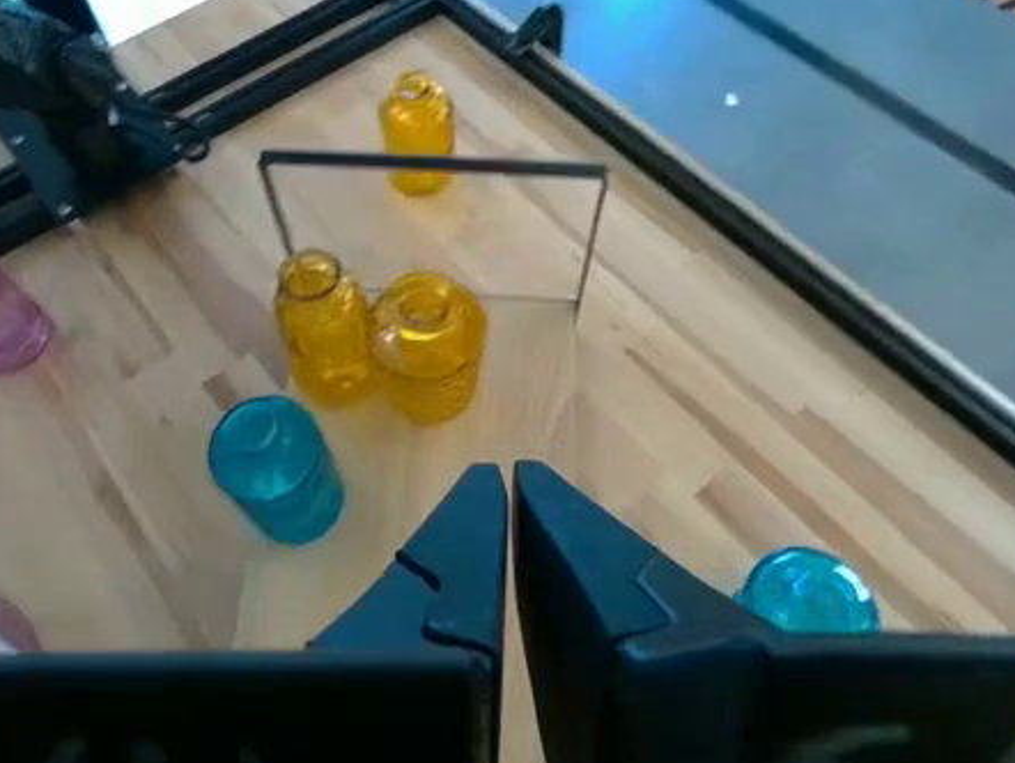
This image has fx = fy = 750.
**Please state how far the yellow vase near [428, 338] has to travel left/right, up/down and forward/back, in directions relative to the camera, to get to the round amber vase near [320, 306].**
Left by 61 millimeters, up by 19 millimeters and forward by 8 millimeters.

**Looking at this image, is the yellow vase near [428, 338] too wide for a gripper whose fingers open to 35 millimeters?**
Yes.

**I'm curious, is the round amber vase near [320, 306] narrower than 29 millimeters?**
No.

